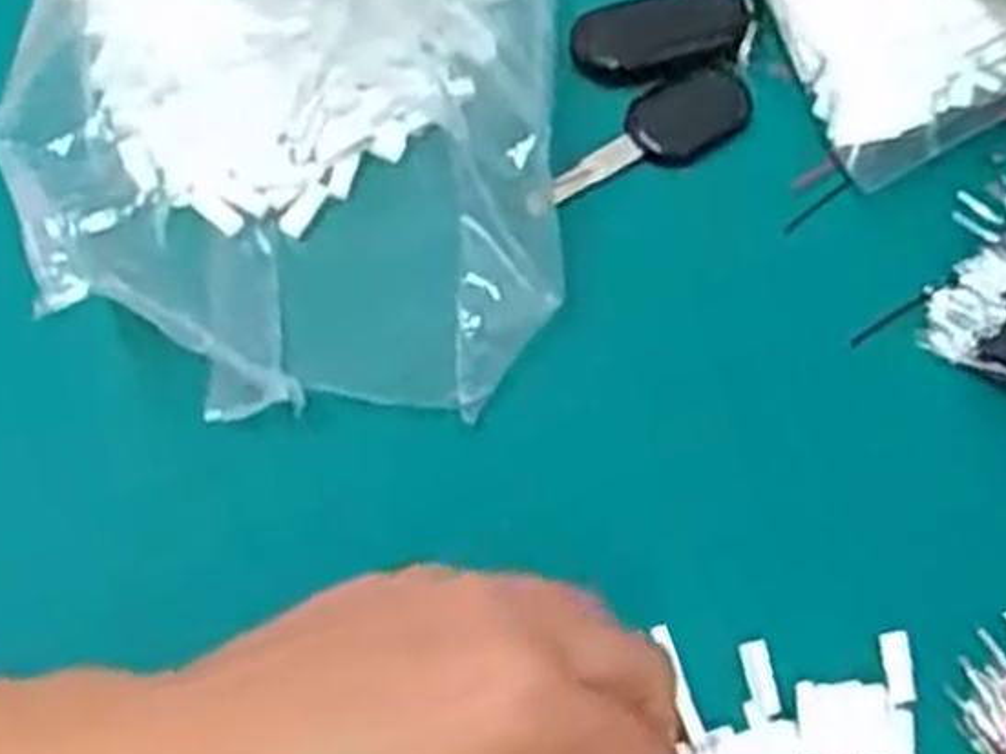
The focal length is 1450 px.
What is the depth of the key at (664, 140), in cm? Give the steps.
Edge pixels: (553, 183), (752, 105)
Real size ≈ 6.8 cm
Size in pixels = √((752 − 553)² + (183 − 105)²) = 214 px
Depth = focal length × real size / size in pixels = 1450 × 6.8 / 214 = 46.1 cm
